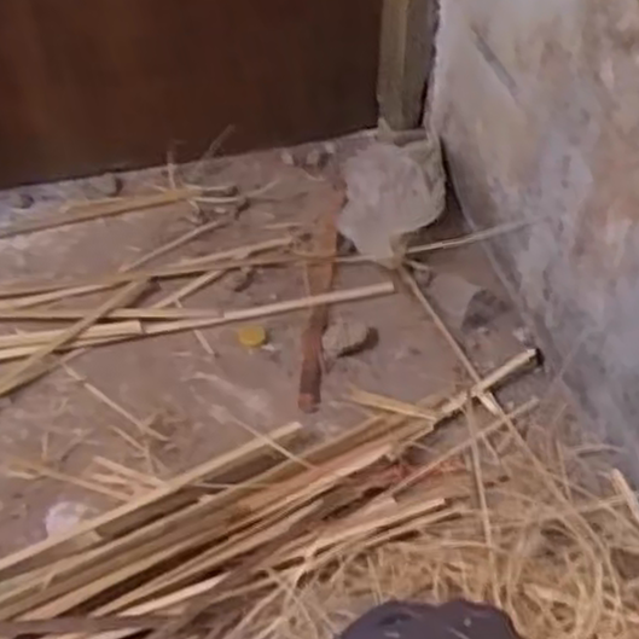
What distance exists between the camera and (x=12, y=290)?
1395mm

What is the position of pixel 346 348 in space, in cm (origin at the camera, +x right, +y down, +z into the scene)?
(3.7, 4.0, 129.0)

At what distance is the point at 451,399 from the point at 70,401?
0.51 m

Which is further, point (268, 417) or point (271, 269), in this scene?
point (271, 269)

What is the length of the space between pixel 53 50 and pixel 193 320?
0.48 m

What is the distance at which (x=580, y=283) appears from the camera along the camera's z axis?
1.15 metres

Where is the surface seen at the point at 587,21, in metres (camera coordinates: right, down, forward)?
(0.303, -0.337, 1.036)

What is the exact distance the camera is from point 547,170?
1184mm

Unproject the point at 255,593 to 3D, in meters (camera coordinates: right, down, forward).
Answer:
(-0.071, 0.306, 1.042)

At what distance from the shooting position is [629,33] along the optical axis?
0.95m

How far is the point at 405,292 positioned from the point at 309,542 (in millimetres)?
451

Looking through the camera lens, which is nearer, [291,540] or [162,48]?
[291,540]

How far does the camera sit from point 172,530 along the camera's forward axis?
3.565ft

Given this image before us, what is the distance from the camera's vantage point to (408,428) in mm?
1199

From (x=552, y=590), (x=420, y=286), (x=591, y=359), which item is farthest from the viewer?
(x=420, y=286)

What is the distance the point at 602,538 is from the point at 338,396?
386 millimetres

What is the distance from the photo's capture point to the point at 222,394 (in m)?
1.25

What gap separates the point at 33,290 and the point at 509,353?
0.71m

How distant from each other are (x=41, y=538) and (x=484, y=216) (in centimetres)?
77.2

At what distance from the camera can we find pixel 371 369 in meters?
1.29

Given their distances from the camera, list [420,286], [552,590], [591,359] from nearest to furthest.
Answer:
[552,590] → [591,359] → [420,286]

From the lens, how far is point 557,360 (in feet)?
4.05

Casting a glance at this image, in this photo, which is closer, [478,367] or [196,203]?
[478,367]
